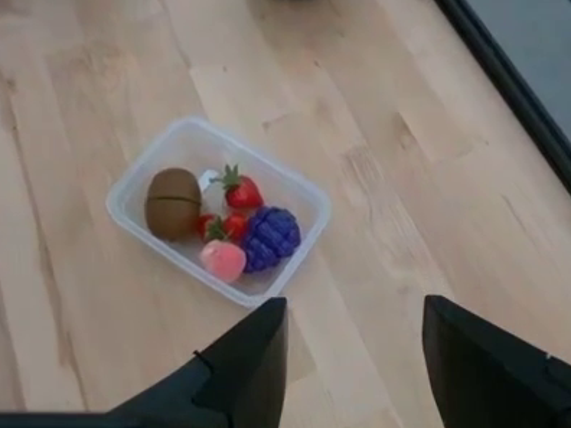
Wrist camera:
fingertips → the red toy strawberry @ x=241, y=190 - 0.332 m
fingertips → the brown round toy fruit @ x=173, y=195 - 0.324 m
fingertip plane to the pink toy fruit @ x=222, y=255 - 0.260 m
